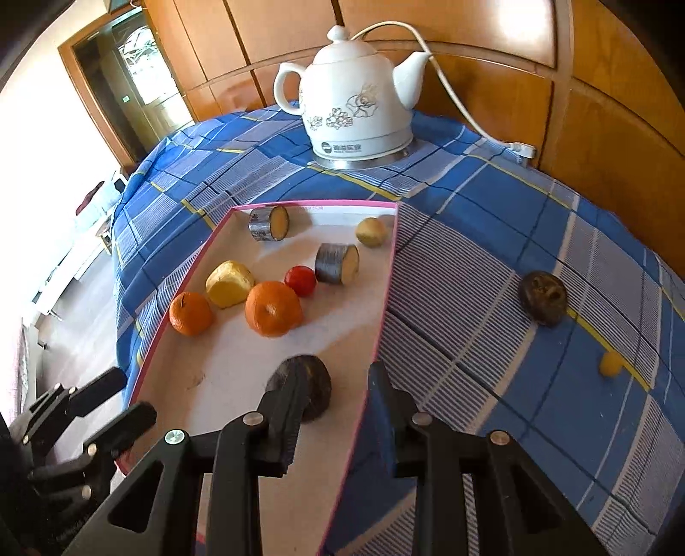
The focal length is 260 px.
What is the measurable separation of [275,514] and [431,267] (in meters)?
0.23

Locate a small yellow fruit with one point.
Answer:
(612, 365)

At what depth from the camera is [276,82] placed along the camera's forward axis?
0.29 meters

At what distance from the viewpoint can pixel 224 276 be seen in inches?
8.52

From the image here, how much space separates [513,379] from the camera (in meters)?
0.15

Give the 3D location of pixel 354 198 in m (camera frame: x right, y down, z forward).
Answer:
(0.020, -0.113, 0.280)

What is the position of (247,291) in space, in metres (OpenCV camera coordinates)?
(-0.079, -0.006, 0.222)

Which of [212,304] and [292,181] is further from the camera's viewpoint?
[292,181]

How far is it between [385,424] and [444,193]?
0.843 feet

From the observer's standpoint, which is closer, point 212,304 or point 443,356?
point 443,356

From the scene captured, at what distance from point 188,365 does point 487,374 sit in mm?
246

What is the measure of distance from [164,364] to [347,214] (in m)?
0.23

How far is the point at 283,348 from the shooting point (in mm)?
198

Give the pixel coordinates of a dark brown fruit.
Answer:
(314, 387)

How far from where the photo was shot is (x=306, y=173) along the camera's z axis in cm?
33.0

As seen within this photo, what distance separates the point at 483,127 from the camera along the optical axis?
0.30 meters

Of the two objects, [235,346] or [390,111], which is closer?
[235,346]

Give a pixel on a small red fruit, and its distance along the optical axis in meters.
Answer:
(300, 280), 0.204 meters

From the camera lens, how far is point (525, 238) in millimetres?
210

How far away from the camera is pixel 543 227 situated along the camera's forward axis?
213 millimetres
